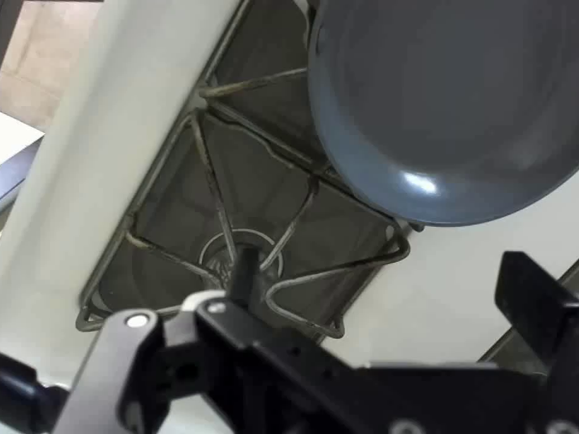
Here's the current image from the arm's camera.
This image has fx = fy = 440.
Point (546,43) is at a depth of 11 in.
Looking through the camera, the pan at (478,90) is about 12 in away.
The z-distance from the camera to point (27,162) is 38 in.
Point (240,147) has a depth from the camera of 14 in.
